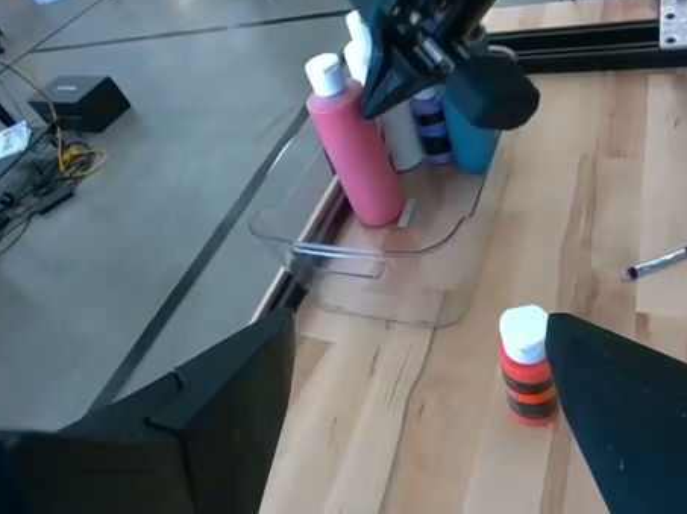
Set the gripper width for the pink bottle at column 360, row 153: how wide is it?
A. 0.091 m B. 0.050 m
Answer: B
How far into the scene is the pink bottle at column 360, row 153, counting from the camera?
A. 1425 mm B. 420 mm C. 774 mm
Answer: B
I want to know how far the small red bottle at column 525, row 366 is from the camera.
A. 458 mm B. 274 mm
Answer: B
